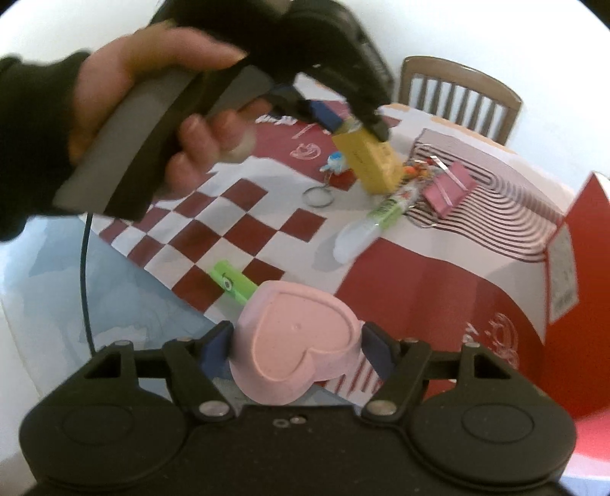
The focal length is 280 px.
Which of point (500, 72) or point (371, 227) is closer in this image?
point (371, 227)

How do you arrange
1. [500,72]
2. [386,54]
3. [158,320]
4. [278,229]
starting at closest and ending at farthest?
[158,320] → [278,229] → [500,72] → [386,54]

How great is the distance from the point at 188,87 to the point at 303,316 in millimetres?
116

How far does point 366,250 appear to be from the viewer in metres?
0.220

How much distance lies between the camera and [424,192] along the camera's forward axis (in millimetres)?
239

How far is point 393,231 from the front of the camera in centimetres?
23.2

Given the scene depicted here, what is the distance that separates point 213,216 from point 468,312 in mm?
218

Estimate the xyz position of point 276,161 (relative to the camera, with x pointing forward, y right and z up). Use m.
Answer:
(0.288, -0.024, 0.105)

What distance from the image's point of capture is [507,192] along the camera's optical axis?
261 millimetres

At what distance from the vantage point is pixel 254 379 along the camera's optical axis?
4.28 inches

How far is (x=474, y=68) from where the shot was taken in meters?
0.679

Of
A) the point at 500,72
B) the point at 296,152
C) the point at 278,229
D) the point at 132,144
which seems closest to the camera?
the point at 132,144

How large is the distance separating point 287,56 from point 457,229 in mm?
201

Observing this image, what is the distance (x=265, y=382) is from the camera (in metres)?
0.107

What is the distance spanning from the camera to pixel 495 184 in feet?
0.874

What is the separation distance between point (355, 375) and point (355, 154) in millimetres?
172

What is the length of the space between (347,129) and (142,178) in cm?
16.8

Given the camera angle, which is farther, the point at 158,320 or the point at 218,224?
the point at 218,224

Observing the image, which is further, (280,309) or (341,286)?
(341,286)

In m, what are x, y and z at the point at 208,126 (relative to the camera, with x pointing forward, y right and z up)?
(0.124, -0.045, 0.066)

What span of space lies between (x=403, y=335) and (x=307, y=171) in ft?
0.605

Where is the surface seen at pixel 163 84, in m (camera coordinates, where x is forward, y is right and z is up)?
(0.097, -0.060, 0.078)

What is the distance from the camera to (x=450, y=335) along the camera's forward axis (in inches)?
6.64
